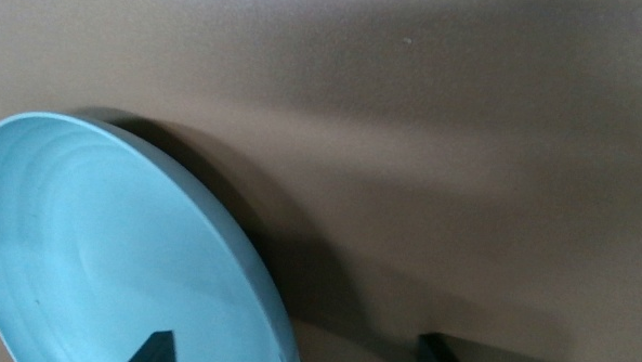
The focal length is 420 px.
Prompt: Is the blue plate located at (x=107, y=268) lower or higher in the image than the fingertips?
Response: Higher

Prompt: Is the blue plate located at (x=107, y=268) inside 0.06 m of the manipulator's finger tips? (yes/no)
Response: No

